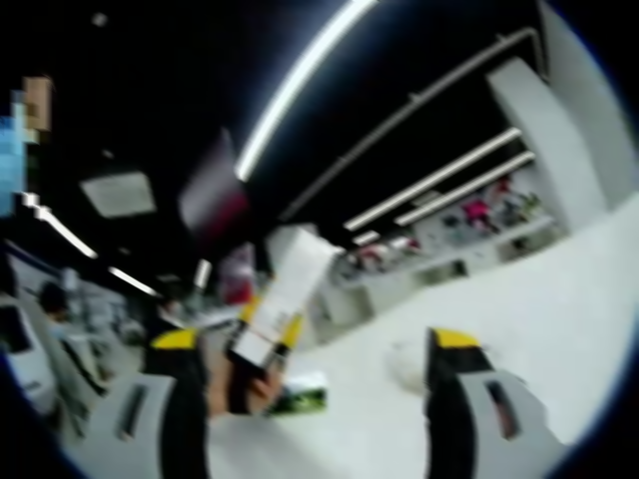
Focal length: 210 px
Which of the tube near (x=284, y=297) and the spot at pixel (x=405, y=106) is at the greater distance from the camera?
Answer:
spot at pixel (x=405, y=106)
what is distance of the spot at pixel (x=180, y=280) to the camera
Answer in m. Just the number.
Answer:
4.40
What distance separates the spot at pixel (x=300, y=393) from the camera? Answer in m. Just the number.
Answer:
0.36
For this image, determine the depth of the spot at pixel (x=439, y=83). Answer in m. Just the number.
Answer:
1.68
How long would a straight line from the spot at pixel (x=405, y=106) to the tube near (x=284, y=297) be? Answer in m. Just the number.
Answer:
2.80
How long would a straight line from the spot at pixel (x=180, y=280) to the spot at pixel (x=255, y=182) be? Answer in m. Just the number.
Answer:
3.19
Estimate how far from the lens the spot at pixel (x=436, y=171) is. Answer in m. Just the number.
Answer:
4.06
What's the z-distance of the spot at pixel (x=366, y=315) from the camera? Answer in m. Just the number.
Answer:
3.50
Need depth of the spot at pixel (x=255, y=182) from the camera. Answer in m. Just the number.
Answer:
3.51
